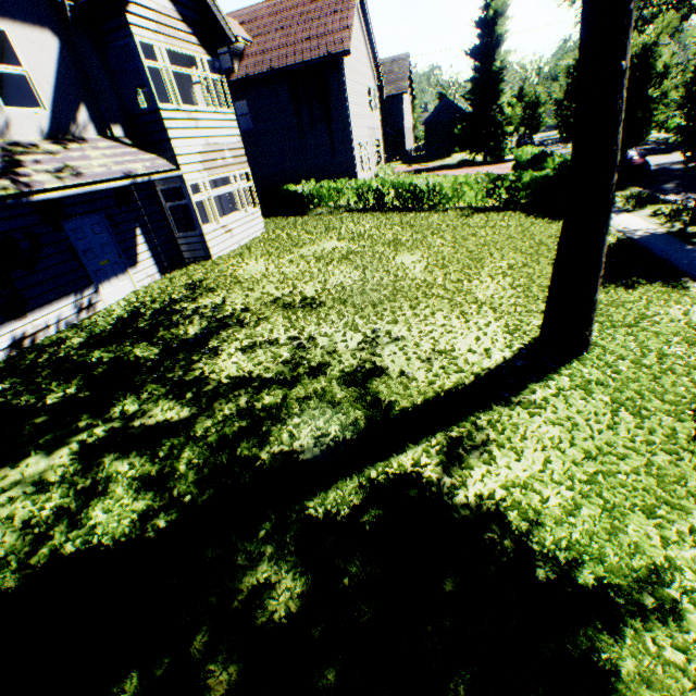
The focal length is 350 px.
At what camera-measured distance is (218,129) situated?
12320 millimetres

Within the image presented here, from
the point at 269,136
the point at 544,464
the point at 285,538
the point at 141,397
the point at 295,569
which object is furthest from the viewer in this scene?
the point at 269,136

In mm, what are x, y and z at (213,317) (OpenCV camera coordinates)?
(-3169, -731, 8211)

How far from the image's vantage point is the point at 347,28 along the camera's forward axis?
18844mm

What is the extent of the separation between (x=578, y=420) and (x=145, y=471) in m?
5.78

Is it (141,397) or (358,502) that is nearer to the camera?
(358,502)

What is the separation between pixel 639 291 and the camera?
27.0 ft

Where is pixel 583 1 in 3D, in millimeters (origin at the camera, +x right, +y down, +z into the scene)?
(2902, -4269, 4289)

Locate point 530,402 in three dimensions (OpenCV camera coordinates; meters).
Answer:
(2.71, 0.82, 5.17)

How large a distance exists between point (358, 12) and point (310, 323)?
82.3 ft

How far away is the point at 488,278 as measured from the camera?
954cm

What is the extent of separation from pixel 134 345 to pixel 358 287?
17.4 feet

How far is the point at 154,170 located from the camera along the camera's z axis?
31.5 feet

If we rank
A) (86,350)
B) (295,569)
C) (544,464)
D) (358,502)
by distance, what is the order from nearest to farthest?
1. (295,569)
2. (358,502)
3. (544,464)
4. (86,350)

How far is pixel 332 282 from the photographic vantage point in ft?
31.8

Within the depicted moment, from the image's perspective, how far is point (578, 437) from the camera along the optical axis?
4.57 meters

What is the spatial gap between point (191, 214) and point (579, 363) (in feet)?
38.9

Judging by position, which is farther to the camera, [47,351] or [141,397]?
[47,351]

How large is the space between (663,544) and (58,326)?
1146 cm

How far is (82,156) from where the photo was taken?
835cm

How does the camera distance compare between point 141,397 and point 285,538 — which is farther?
point 141,397

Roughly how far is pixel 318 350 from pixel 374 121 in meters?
26.3

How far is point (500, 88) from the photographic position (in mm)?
34562
